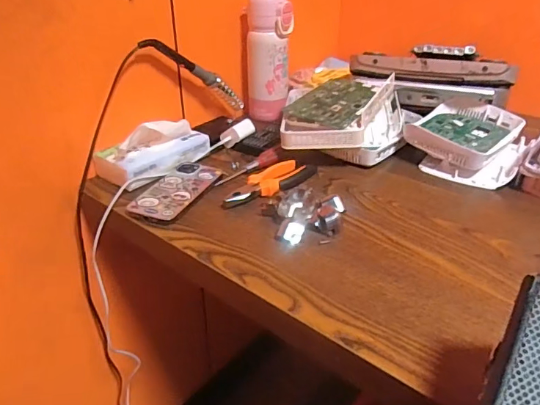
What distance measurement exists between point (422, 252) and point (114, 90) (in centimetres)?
44.7

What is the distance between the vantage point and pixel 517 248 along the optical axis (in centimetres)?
50.5

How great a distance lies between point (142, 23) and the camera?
1.988 feet

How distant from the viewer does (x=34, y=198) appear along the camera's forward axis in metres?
0.587

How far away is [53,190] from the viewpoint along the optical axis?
1.970 ft

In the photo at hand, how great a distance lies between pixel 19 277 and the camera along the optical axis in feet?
1.985

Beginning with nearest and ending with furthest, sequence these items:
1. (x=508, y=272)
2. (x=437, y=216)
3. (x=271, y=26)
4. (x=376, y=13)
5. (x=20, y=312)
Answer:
1. (x=508, y=272)
2. (x=437, y=216)
3. (x=20, y=312)
4. (x=271, y=26)
5. (x=376, y=13)

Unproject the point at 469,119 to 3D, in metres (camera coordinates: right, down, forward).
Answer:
(0.319, -0.132, 0.727)

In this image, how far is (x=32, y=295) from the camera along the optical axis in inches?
24.73

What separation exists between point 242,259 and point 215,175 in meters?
0.174

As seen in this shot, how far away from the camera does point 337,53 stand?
999 millimetres

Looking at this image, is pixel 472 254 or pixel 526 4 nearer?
pixel 472 254

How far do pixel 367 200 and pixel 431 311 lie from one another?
0.196 meters

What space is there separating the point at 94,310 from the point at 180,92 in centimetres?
37.7

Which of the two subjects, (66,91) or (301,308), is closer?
(301,308)

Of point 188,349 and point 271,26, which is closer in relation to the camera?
point 271,26

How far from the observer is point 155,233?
0.523 metres

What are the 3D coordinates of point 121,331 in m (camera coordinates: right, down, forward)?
(-0.258, 0.225, 0.768)

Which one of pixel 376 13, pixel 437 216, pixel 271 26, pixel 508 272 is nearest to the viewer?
pixel 508 272

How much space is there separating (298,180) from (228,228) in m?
0.136

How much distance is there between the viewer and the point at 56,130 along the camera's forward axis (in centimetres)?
57.2

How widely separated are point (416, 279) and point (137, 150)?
15.65 inches

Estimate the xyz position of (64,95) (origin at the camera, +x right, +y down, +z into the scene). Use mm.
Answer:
(-260, -136, 560)
